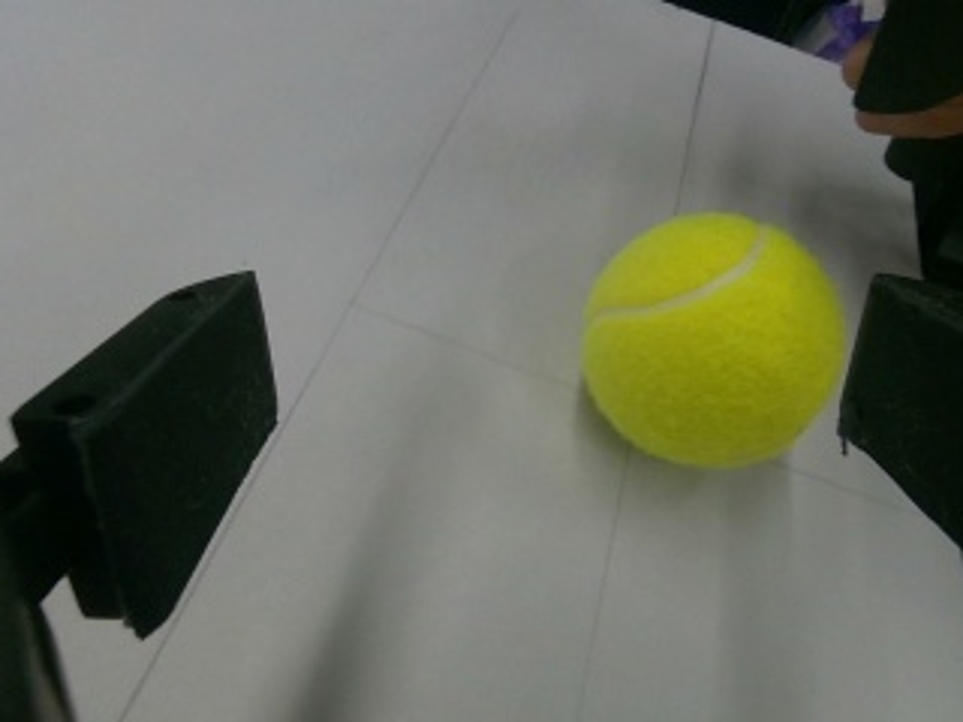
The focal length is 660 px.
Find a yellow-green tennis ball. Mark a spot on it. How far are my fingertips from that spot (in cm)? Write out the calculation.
Where the fingertips would meet: pixel (545, 332), depth: about 10.8 cm
Yellow-green tennis ball: pixel (714, 329), depth: about 14.7 cm
Ahead = object depth - fingertip depth = 14.7 - 10.8 = 3.9 cm
Right of the fingertips: about 4.0 cm
Down from the fingertips: about -0.2 cm
Distance = sqrt(ahead^2 + right^2 + down^2) = sqrt(3.9^2 + 4.0^2 + (-0.2)^2) = 5.6 cm
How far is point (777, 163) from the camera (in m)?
0.289
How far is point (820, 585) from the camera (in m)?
0.182
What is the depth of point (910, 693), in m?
0.171
